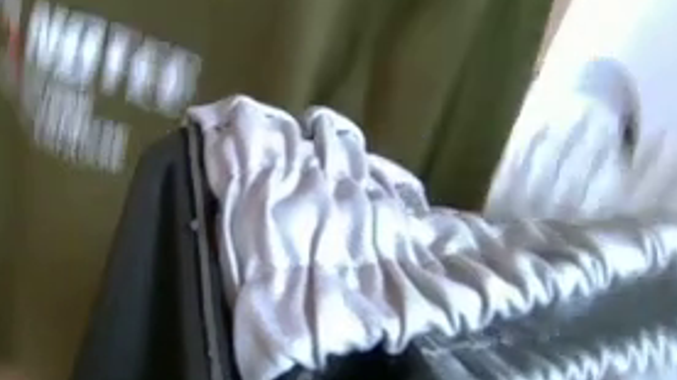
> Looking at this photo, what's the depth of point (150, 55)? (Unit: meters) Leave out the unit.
0.381
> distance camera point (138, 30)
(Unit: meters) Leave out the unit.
0.372
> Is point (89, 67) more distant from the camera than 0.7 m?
no
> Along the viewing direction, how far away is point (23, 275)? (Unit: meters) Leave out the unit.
0.518
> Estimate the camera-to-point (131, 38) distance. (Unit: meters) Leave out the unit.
0.375
